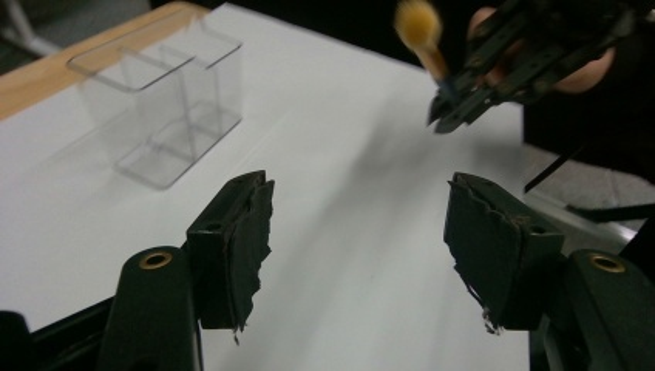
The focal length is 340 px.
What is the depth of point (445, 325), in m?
0.254
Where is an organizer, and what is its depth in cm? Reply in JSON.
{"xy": [159, 87], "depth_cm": 23.8}
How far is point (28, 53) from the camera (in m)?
1.420
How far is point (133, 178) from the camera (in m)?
0.298
